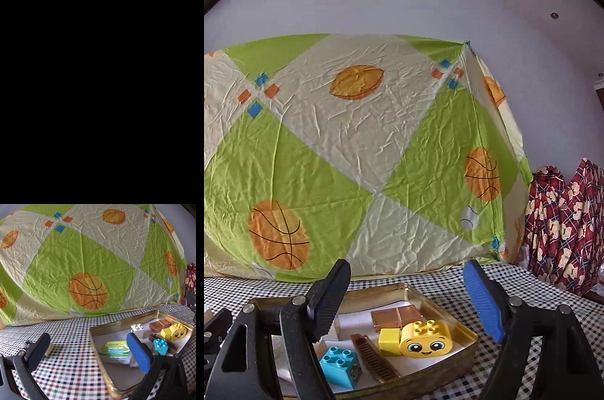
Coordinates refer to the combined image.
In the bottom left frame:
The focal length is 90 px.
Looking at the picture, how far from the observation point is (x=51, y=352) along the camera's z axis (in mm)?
216

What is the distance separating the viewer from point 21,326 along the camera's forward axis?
372mm

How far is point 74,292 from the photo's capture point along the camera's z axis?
368mm

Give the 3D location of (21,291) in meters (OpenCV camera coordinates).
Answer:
(-0.375, -0.060, 0.340)

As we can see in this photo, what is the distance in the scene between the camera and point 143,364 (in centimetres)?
6.4

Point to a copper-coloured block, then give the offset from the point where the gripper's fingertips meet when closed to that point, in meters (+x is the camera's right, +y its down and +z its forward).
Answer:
(159, 324), offset (0.230, 0.030, 0.136)

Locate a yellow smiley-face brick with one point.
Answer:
(177,332)

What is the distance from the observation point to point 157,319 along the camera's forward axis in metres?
0.315

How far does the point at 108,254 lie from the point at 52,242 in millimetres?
246

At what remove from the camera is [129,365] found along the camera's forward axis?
0.520ft

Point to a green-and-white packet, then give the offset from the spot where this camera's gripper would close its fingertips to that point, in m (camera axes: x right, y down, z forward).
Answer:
(114, 349), offset (0.049, 0.055, 0.042)

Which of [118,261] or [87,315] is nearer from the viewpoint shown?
[118,261]

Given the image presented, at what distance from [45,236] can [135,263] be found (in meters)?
0.430

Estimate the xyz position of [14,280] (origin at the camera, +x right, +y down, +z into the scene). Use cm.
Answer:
(-40.9, -11.7, 30.7)

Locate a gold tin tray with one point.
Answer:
(98, 348)

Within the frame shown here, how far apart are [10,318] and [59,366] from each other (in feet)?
1.374

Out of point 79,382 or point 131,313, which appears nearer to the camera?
point 79,382

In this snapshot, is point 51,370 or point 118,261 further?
point 118,261

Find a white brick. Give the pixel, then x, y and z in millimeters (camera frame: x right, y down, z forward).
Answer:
(137, 330), at (110, 75, 229)

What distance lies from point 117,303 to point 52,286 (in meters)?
0.293

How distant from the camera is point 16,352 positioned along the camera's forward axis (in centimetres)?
18.2

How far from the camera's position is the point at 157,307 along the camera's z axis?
448mm

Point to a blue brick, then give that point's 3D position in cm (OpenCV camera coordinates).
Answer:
(160,345), at (13.8, 9.0, 14.9)
